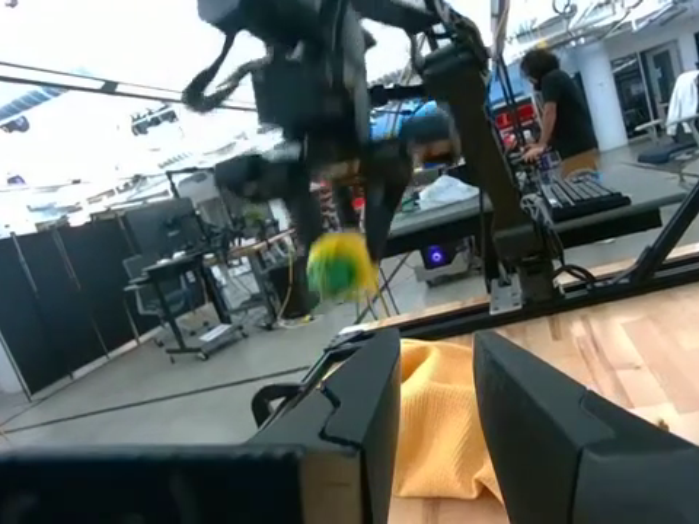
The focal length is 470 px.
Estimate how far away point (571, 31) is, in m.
4.412
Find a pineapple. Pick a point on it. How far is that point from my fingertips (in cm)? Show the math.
Where the fingertips would meet: at (437, 348), depth ≈ 11.0 cm
Pineapple: at (340, 265), depth ≈ 34.4 cm
Forward = object depth - fingertip depth = 34.4 - 11.0 = 23.4 cm
Right of the fingertips ≈ -4.9 cm
Down from the fingertips ≈ -2.0 cm
Distance = √(forward² + right² + down²) = √(23.4² + (-4.9)² + (-2.0)²) = 24.0 cm
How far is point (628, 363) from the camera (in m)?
0.556
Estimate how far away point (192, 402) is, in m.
3.159
